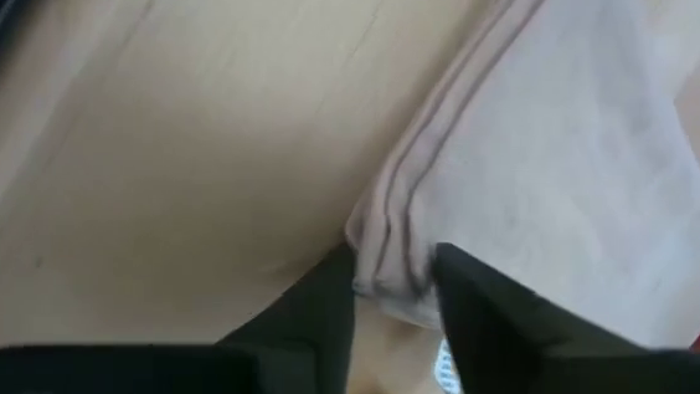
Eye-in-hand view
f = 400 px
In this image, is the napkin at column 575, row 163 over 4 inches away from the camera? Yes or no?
yes

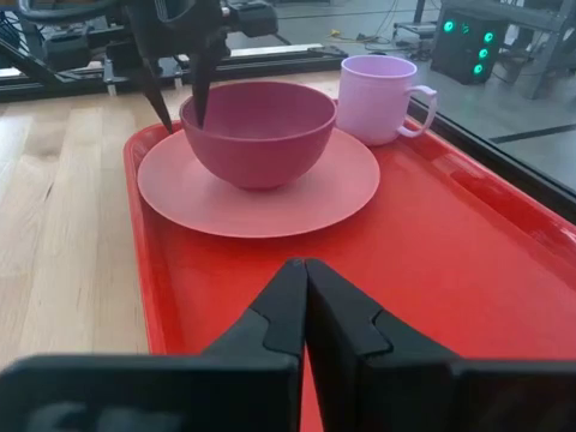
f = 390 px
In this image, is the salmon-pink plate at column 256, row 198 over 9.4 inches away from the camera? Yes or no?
yes

